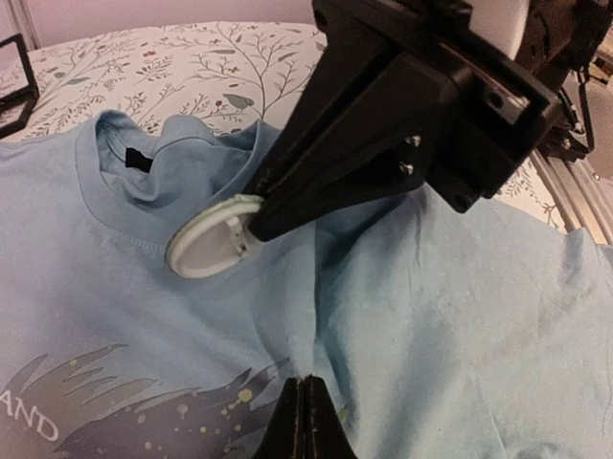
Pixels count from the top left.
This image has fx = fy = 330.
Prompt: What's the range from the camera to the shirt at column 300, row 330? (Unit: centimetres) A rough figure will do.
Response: around 13 centimetres

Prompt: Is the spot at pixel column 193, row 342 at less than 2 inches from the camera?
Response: no

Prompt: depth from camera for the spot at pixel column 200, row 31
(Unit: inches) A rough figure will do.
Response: around 14 inches

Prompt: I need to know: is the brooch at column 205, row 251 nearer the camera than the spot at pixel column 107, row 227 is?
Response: yes

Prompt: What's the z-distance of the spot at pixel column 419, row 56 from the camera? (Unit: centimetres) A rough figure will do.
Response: around 9 centimetres

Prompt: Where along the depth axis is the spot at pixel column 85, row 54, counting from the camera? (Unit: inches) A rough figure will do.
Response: around 13 inches

